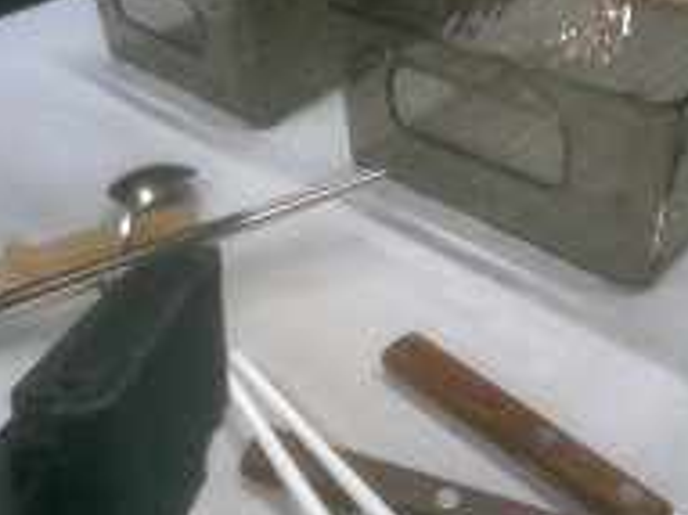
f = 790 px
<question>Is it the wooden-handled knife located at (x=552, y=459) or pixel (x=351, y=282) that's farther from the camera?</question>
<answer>pixel (x=351, y=282)</answer>
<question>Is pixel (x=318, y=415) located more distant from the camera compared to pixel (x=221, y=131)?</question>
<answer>no</answer>
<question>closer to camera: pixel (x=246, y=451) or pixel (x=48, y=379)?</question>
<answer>pixel (x=48, y=379)</answer>
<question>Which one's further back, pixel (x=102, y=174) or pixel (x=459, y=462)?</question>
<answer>pixel (x=102, y=174)</answer>
